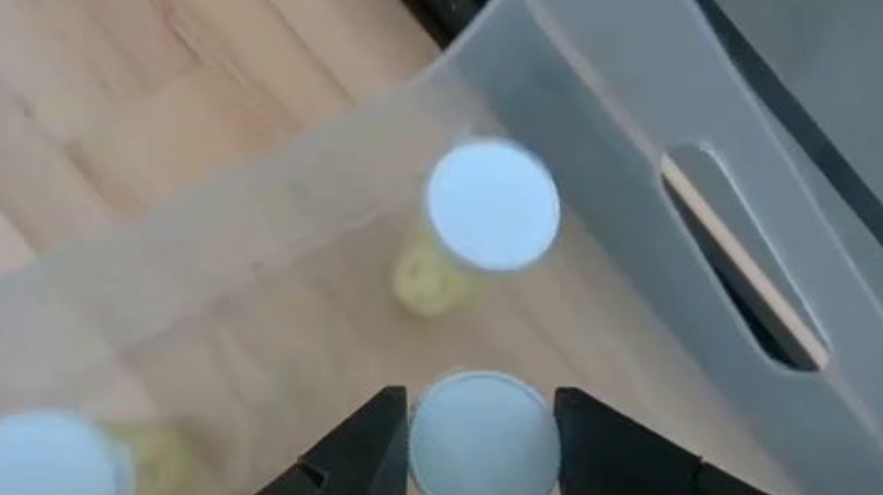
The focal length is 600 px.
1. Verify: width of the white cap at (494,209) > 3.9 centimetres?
No
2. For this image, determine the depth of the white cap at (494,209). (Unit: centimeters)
11.5 centimetres
